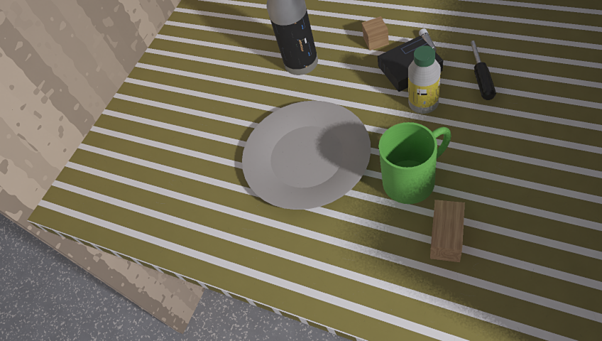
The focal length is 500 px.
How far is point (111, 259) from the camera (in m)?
1.065
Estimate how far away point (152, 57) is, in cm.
100.3
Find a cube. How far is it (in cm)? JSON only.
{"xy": [375, 33], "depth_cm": 87.1}
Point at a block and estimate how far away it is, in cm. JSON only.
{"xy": [447, 231], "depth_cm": 64.9}
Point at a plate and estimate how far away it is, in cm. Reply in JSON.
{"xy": [306, 155], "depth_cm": 80.1}
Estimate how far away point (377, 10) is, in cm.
95.2
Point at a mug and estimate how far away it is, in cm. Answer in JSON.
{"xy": [409, 153], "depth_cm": 74.5}
